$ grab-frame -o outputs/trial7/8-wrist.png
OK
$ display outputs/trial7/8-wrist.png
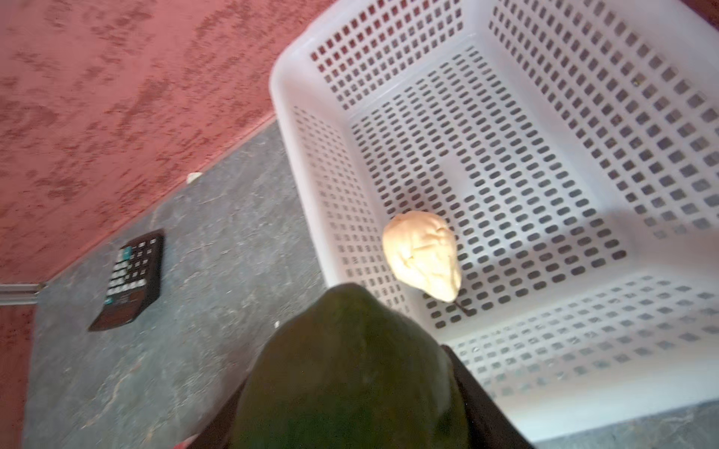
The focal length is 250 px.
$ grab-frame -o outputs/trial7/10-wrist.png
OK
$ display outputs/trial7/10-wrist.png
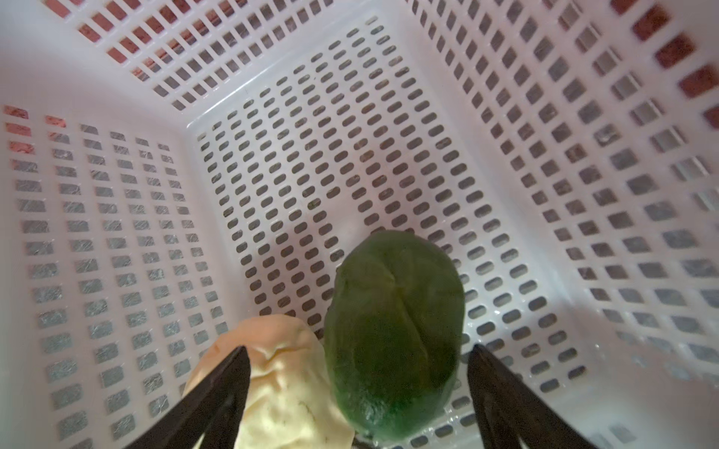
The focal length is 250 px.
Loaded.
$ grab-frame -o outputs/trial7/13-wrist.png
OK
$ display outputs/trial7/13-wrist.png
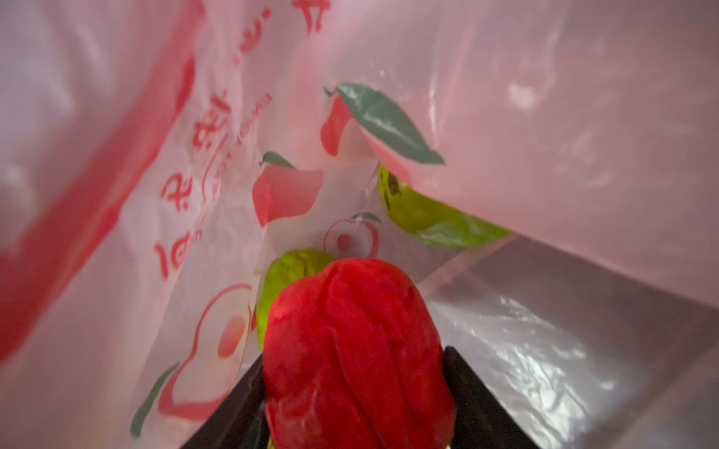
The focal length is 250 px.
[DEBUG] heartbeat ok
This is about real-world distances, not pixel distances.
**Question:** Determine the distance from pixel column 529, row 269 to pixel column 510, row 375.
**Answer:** In the real scene, pixel column 529, row 269 and pixel column 510, row 375 are separated by 0.055 meters, point to point.

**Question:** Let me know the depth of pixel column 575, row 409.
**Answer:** Looking through the camera, pixel column 575, row 409 is about 0.121 meters away.

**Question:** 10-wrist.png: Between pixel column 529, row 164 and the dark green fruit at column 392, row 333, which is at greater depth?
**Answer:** Given pixel column 529, row 164 and the dark green fruit at column 392, row 333, the farther one from the lens is pixel column 529, row 164.

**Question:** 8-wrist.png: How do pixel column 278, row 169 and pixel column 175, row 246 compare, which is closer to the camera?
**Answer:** In the depth comparison of pixel column 278, row 169 and pixel column 175, row 246, the closer one is pixel column 278, row 169.

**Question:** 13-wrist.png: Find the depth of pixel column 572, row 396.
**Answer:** Pixel column 572, row 396 sits 0.122 meters from the camera.

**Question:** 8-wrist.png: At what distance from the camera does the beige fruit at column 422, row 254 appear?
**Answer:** The beige fruit at column 422, row 254 sits 0.211 meters from the camera.

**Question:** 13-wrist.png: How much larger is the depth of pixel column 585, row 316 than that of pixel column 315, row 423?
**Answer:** Pixel column 585, row 316 sits deeper in the scene than pixel column 315, row 423, by 0.061 meters.

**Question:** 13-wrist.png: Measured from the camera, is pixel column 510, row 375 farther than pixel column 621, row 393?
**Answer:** yes

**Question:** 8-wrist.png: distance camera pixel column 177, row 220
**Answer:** The depth of pixel column 177, row 220 is 0.454 meters.

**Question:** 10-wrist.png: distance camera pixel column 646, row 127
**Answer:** Measured from the camera, pixel column 646, row 127 is 0.085 meters away.

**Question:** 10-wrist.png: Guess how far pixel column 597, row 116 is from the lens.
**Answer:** The image puts pixel column 597, row 116 at a depth of 0.097 meters.

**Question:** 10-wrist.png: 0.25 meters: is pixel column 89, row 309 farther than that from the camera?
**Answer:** no

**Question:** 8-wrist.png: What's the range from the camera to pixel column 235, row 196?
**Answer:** The distance between the camera and pixel column 235, row 196 comes out to 0.409 meters.

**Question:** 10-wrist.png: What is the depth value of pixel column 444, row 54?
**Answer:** Pixel column 444, row 54 sits 0.158 meters from the camera.

